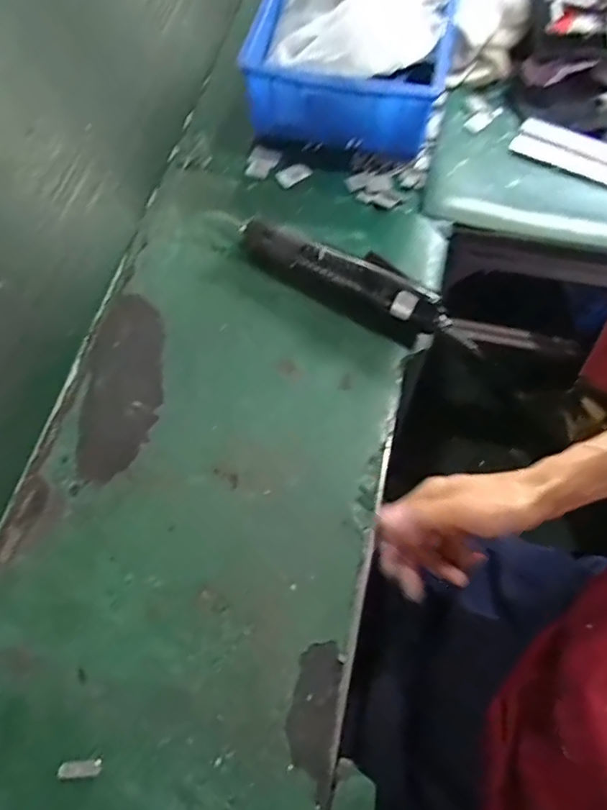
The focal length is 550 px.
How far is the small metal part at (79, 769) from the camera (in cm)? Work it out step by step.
Opposite edges: (56, 772), (102, 767)
Physical span across the line of sight ≈ 3.0 cm
Apparent span = sqrt((102 - 56)^2 + (772 - 767)^2) = 46 px
Depth = focal length * physical span / apparent span = 550 * 3.0 / 46 = 35.9 cm
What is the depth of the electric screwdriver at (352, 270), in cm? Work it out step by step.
Opposite edges: (242, 236), (443, 315)
Physical span across the line of sight ≈ 19.9 cm
Apparent span = sqrt((443 - 242)^2 + (315 - 236)^2) = 216 px
Depth = focal length * physical span / apparent span = 550 * 19.9 / 216 = 50.7 cm
